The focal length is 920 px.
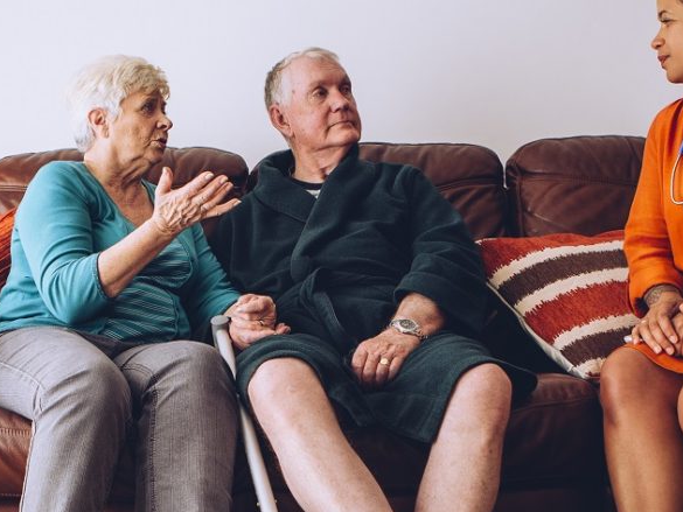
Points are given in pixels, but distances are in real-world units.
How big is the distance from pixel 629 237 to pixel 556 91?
1.04m

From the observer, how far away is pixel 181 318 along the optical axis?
2010mm

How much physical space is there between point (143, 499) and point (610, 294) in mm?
1091

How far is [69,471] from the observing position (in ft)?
4.85

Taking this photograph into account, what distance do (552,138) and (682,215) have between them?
0.90 m

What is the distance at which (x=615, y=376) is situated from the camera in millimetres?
1625

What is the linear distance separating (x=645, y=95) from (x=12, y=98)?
75.3 inches

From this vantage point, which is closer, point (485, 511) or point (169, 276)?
point (485, 511)

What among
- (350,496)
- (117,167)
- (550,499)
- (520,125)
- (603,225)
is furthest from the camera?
(520,125)

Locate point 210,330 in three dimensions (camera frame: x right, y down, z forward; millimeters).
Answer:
(-274, 158, 2002)

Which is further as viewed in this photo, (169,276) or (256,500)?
(169,276)

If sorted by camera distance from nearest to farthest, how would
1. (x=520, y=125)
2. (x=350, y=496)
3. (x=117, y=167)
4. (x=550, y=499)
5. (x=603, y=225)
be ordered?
(x=350, y=496)
(x=550, y=499)
(x=117, y=167)
(x=603, y=225)
(x=520, y=125)

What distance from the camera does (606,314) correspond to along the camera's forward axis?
198cm

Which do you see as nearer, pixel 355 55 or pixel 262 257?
pixel 262 257

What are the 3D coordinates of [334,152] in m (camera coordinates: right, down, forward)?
(-0.02, -0.25, 2.25)

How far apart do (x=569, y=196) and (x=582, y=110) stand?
0.52 meters

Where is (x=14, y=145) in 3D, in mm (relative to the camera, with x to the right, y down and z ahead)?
(-953, -327, 2820)

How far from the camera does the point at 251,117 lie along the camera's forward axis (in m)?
2.81

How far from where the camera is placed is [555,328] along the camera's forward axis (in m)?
1.99

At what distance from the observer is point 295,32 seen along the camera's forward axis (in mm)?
2803

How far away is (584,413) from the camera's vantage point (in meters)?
1.72

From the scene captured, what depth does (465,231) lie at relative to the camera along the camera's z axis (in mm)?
2112

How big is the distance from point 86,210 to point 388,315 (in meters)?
0.65
